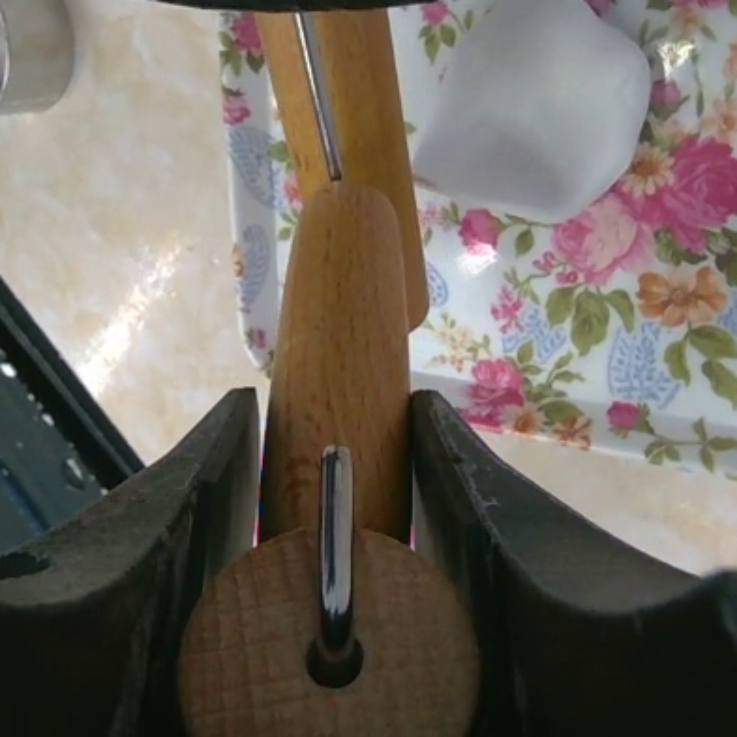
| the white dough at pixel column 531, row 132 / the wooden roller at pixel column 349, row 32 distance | 3 inches |
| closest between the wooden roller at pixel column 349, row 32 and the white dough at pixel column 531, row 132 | the wooden roller |
